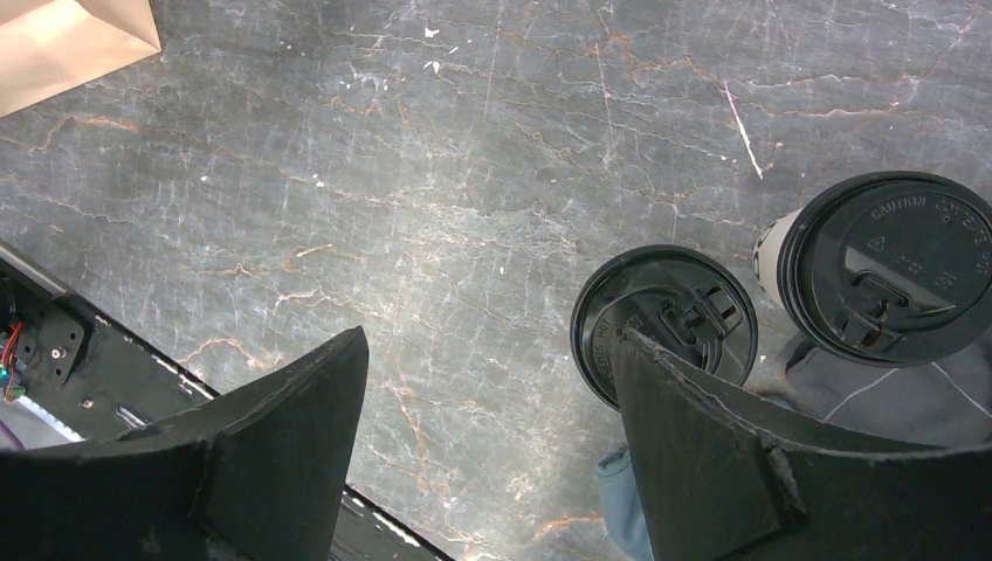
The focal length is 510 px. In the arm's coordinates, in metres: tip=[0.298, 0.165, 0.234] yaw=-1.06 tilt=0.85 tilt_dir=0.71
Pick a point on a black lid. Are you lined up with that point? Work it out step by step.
Black lid: pixel (662, 291)
Spot straight below the gripper: (556, 286)
Gap right in the picture ≈ 0.061 m
Gap up in the picture ≈ 0.007 m
Picture right, in the arm's axes = (cos(yaw), sin(yaw)) = (cos(-1.06), sin(-1.06)) = (0.489, -0.872)
Picture up, in the arm's axes = (-sin(yaw), cos(yaw)) = (0.872, 0.489)
Move = gap right × picture right + gap up × picture up = 0.061 × (0.489, -0.872) + 0.007 × (0.872, 0.489) = (0.036, -0.050) m
Target = tip + move = (0.298, 0.165) + (0.036, -0.050) = (0.334, 0.115) m
Length of the move = √(0.036² + (-0.050)²) = 0.062 m
Lined up (within 0.02 m)? 0.062 ≥ 0.02, so no
